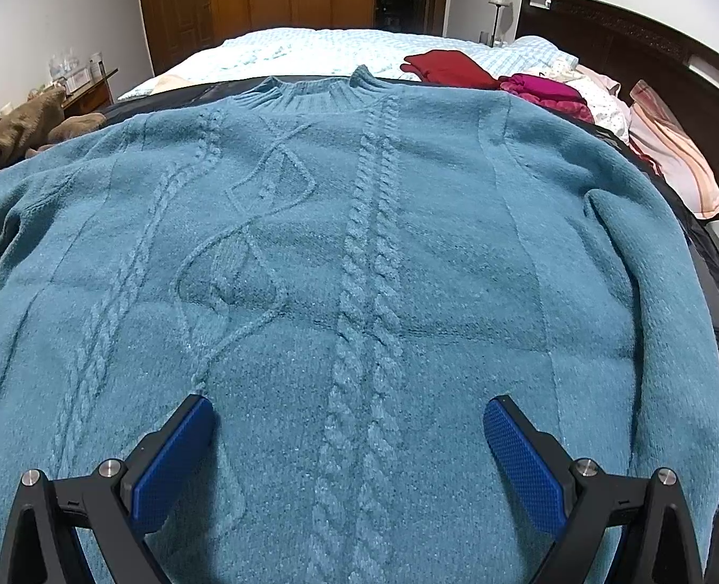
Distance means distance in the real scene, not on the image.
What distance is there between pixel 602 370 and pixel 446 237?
104 mm

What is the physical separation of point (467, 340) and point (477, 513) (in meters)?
0.069

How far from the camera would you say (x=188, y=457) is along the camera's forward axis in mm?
79

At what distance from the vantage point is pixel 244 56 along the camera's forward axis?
96.9cm

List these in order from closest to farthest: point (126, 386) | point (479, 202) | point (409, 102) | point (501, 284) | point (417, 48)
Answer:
point (126, 386) < point (501, 284) < point (479, 202) < point (409, 102) < point (417, 48)

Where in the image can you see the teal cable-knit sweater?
[344,275]

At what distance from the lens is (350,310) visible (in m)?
0.137

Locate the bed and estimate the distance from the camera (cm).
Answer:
[302,48], 110.6 cm

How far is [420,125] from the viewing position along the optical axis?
24.0 cm

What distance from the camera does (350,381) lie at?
119 millimetres

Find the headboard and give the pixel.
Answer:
(627, 42)

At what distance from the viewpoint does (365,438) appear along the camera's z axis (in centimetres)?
10.6

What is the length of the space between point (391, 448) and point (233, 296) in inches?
3.66

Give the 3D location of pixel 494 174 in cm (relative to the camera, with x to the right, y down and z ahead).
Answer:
(9.3, -8.2, 20.3)

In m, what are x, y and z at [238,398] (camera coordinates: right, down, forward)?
(-0.045, 0.040, 0.113)

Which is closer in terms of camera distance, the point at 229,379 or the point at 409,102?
the point at 229,379

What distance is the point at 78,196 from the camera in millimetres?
195

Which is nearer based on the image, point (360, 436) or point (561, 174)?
point (360, 436)

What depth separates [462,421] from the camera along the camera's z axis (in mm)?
110

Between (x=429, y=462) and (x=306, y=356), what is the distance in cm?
6.1
